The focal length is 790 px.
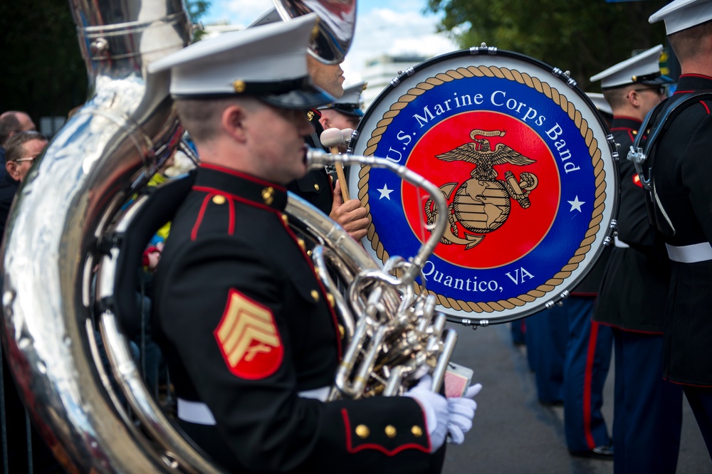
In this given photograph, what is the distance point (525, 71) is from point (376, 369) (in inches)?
50.2

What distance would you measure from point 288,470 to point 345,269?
2.12 feet

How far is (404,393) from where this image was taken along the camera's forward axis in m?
1.89

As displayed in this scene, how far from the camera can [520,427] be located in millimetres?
5328

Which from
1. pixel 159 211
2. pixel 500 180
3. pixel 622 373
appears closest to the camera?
pixel 159 211

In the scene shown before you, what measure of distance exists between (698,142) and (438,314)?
1.29 meters

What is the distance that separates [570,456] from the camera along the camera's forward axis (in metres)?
4.81

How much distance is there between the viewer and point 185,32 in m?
1.99

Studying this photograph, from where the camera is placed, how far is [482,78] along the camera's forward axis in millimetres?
2695

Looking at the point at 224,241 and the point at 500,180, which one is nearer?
the point at 224,241

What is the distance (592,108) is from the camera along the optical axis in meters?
2.66

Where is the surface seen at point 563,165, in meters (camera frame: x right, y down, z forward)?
(0.71, -0.24, 2.69)

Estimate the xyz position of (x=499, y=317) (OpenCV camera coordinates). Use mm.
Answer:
(493, 277, 2703)

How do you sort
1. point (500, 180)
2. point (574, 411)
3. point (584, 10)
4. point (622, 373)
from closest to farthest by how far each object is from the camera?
point (500, 180) → point (622, 373) → point (574, 411) → point (584, 10)

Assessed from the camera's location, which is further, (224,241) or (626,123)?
(626,123)

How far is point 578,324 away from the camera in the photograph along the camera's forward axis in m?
5.05

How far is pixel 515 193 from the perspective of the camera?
8.92 ft

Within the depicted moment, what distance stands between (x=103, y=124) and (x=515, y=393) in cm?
493

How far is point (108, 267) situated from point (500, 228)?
1.41 meters

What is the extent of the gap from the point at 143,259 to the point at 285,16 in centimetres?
86

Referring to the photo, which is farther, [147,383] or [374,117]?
[374,117]

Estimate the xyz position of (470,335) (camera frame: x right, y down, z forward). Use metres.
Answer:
(1.24, 1.07, 8.52)

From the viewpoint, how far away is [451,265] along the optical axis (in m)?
2.72
